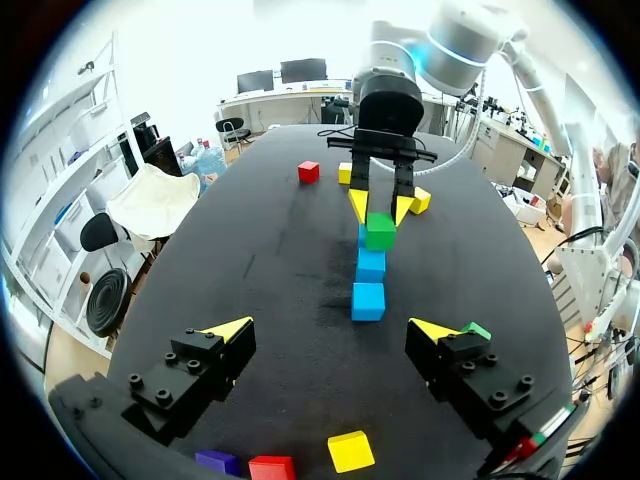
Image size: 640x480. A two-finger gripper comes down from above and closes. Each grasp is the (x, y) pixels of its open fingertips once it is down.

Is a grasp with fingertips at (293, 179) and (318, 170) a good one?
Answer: Yes

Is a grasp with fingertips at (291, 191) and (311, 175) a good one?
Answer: No

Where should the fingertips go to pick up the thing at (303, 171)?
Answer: [[303, 184], [321, 170]]

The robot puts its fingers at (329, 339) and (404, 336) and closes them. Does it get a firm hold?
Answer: No

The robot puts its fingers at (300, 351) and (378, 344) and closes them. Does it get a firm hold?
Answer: No

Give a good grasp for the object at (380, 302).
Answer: [[340, 306], [389, 306]]

